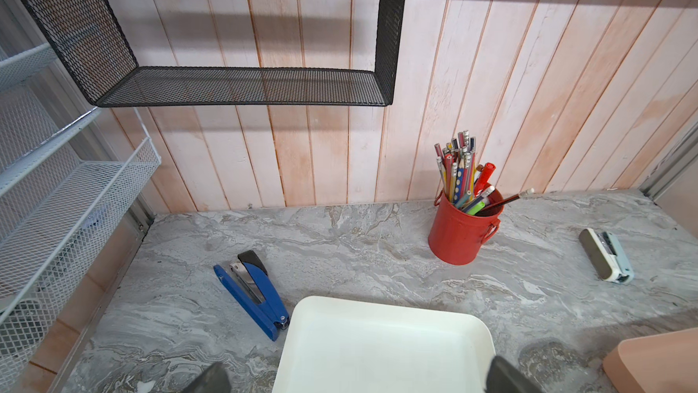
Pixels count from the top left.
> From the tips of the fingers, how far is it to the blue stapler @ (250,287)?
~34.7 centimeters.
> Figure out whether the white tray @ (381,377) lies left or right of the hand.
Right.
> How far in front of the end effector tip, along its axis, is the white tray @ (381,377)?
~15.6 centimeters.
